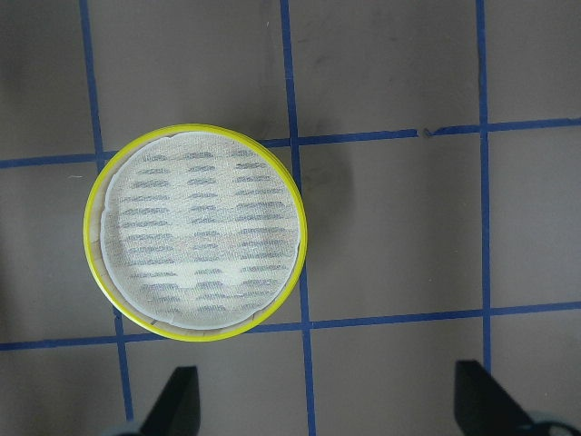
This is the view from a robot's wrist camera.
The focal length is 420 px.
sensor-to-spot at (218, 399) distance	0.562 meters.
depth reading for the spot at (103, 91)	0.516 meters.
distance camera to the spot at (14, 246)	0.537 meters.
distance from camera to the spot at (12, 302)	0.546 meters.
